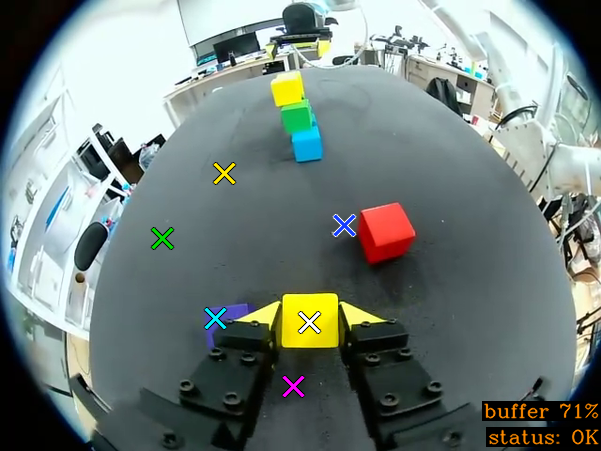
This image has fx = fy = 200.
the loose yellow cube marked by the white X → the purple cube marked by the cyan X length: 5.7cm.
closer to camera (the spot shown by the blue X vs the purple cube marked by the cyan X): The purple cube marked by the cyan X.
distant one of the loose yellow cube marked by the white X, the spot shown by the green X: The spot shown by the green X.
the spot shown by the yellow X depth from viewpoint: 22.8cm.
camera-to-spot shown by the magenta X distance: 9.9cm.
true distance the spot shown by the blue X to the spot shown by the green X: 20.1cm.
